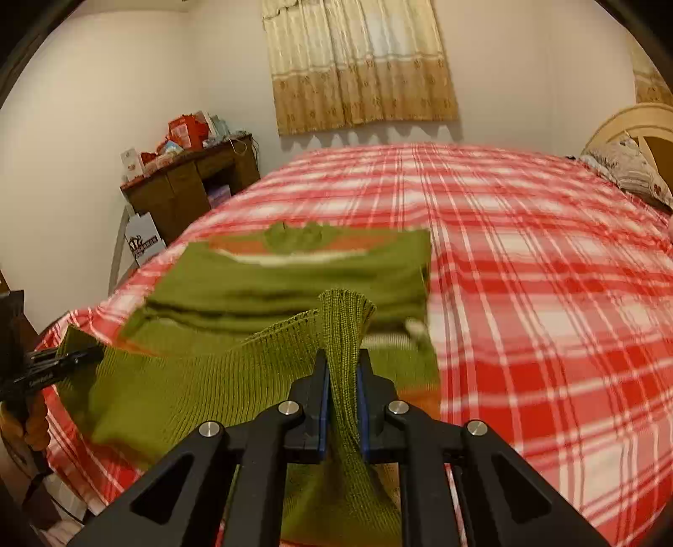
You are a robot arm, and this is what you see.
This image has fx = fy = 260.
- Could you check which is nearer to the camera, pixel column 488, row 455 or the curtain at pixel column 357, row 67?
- I'd say pixel column 488, row 455.
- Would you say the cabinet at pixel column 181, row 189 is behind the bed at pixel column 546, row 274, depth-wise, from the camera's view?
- Yes.
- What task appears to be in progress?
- A green knitted garment appears to be being folded or arranged using grippers.
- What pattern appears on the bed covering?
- The bed covering has a red and white plaid pattern.
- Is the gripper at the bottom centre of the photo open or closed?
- The gripper is closed, with its jaws pinching an item between them.
